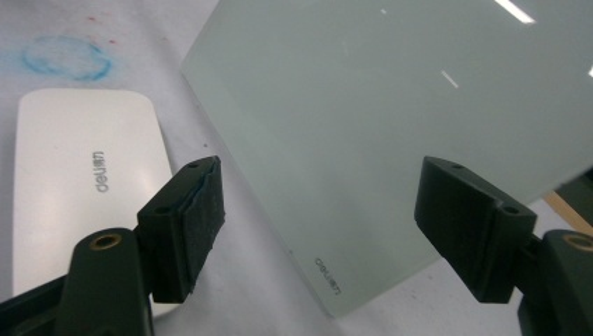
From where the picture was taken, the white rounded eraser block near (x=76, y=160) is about 14 centimetres away.
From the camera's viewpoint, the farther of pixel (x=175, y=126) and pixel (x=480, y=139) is pixel (x=175, y=126).
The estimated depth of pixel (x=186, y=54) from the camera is 26 centimetres.
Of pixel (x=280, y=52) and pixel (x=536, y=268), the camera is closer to pixel (x=536, y=268).
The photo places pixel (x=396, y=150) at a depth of 15 centimetres.
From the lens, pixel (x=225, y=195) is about 19 centimetres away.
